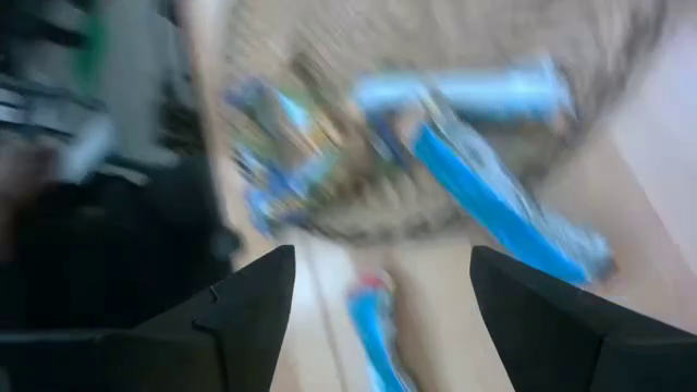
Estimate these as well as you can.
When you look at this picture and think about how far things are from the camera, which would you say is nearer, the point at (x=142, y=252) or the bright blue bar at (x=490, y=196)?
Looking at the point at (x=142, y=252) and the bright blue bar at (x=490, y=196), what sits nearer the lens is the bright blue bar at (x=490, y=196).
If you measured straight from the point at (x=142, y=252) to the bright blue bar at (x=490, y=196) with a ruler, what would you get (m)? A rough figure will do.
The segment joining the point at (x=142, y=252) and the bright blue bar at (x=490, y=196) has a length of 0.39 m.
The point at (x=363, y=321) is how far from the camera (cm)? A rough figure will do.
The distance between the lens and the point at (x=363, y=321) is 25 cm.
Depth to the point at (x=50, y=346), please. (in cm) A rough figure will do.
The camera is separated from the point at (x=50, y=346) by 4 cm.
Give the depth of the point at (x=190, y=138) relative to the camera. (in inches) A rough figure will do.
The point at (x=190, y=138) sits 15 in from the camera.
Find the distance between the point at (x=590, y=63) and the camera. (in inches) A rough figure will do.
The distance from the camera to the point at (x=590, y=63) is 7 in.
